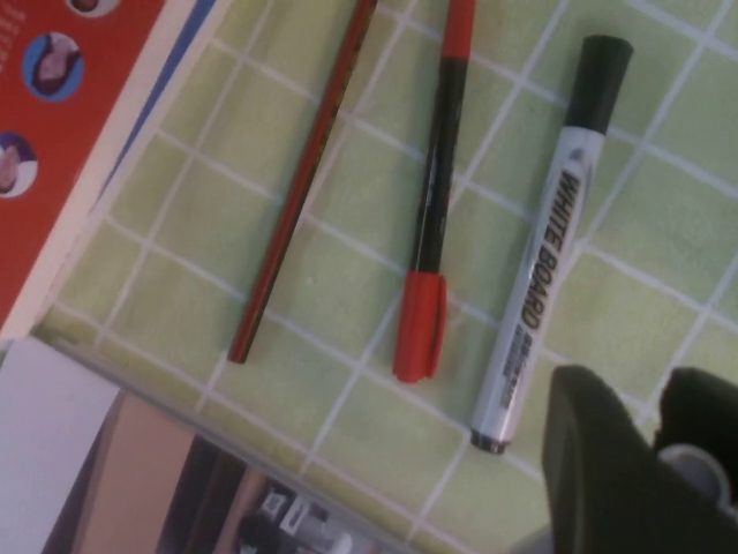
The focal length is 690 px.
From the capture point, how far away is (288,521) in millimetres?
266

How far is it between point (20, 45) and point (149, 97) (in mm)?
46

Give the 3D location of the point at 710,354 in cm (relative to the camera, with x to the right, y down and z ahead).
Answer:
(12.3, 2.5, 24.7)

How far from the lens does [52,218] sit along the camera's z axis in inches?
10.06

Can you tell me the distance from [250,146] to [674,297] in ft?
0.539

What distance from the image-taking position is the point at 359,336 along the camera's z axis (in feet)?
0.872

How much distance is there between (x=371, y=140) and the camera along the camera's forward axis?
0.857 feet

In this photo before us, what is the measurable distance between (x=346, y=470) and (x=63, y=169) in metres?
0.153

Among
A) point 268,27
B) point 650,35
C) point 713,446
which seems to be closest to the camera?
point 713,446

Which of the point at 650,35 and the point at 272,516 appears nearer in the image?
the point at 650,35

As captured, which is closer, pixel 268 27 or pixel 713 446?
pixel 713 446

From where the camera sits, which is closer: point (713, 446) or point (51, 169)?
point (713, 446)

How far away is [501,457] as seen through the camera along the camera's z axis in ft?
0.854

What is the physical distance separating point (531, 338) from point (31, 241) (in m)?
0.184

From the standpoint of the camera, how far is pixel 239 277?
10.70 inches

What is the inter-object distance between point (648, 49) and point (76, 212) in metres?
0.214

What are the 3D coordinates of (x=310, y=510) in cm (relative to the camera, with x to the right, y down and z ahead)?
(-1.9, 8.6, 26.5)

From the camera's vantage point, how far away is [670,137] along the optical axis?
244 millimetres

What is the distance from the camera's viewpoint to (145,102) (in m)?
0.262

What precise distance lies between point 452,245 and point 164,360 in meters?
0.123

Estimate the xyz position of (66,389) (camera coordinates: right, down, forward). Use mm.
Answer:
(-116, 41, 277)

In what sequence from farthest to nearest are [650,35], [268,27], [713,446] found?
[268,27] > [650,35] > [713,446]

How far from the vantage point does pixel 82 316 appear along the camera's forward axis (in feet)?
0.929
